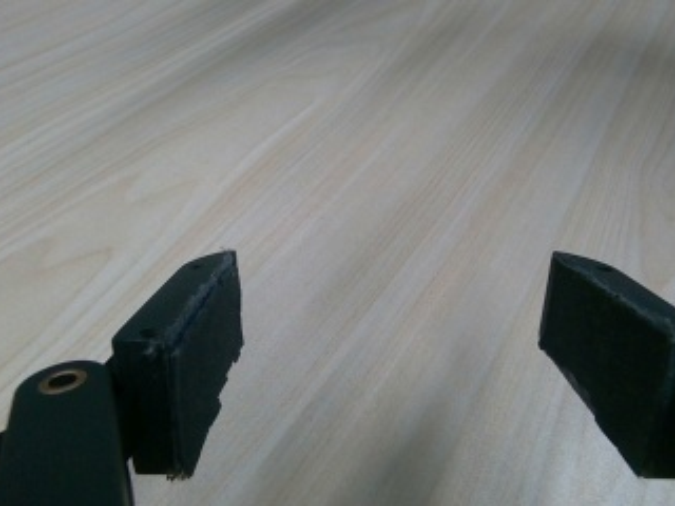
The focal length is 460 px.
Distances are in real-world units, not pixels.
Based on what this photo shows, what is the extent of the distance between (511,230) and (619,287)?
9.8 centimetres

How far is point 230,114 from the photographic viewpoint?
0.213m

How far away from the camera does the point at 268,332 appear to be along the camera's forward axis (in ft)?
0.490

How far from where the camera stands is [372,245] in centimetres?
17.0

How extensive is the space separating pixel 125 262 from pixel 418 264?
0.104 m

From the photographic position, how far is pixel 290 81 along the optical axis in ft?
0.752

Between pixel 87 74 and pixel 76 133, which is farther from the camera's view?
pixel 87 74

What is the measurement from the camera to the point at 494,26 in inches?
10.44

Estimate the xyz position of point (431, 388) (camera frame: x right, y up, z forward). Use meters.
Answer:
(0.029, -0.041, 0.139)

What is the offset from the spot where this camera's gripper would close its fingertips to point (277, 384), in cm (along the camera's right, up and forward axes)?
(-3.1, -3.2, 2.6)

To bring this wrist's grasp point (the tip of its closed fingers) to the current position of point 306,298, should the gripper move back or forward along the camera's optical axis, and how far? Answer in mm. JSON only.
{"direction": "forward", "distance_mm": 44}

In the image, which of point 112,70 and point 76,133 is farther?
point 112,70

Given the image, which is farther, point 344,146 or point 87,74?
point 87,74

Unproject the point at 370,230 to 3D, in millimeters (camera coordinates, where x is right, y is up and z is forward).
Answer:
(13, 8, 174)

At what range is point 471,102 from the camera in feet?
0.728

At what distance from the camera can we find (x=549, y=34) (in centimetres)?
26.1

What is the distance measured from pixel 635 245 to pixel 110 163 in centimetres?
21.3

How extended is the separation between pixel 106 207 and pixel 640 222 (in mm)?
210

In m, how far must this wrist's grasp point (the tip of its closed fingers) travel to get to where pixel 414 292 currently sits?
0.047

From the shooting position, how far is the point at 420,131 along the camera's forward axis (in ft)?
0.682

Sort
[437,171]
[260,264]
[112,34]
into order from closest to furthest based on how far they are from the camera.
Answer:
[260,264] → [437,171] → [112,34]

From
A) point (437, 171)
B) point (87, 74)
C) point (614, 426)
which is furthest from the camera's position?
point (87, 74)

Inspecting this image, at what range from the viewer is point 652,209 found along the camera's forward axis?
182 mm

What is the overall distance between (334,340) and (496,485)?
0.062 meters

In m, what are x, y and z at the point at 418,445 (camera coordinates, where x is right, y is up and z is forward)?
(0.023, -0.055, 0.129)

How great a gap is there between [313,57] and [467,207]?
123 mm

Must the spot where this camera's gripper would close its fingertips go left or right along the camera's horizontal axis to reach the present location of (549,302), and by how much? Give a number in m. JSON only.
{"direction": "right", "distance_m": 0.032}
